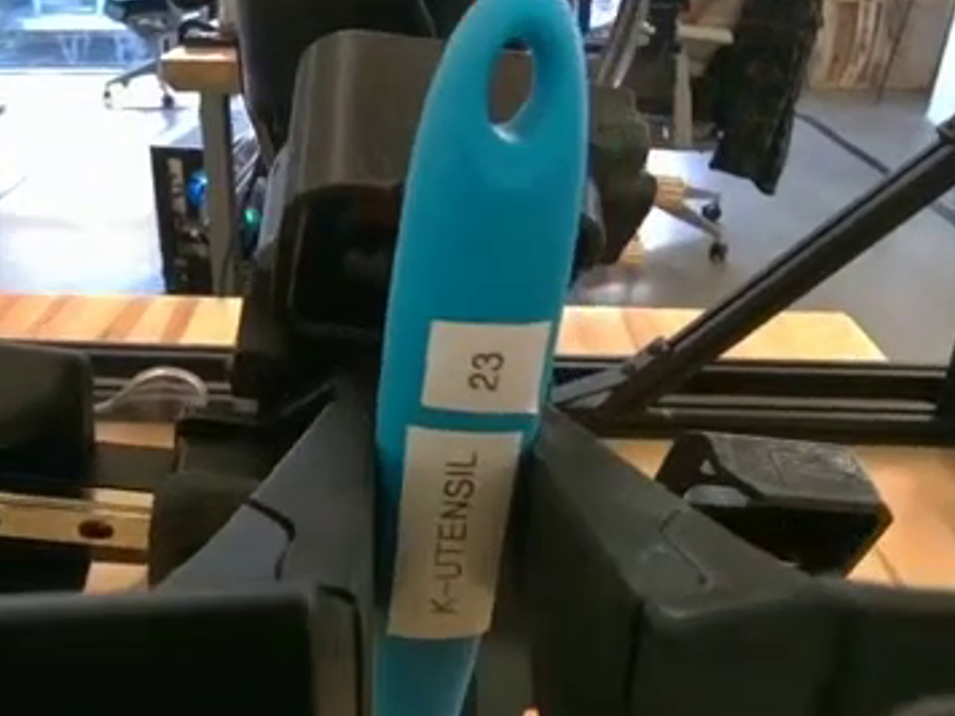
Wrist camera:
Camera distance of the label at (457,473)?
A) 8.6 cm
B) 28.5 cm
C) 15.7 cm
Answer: A) 8.6 cm
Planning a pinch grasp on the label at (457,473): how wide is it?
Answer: 1.2 cm.
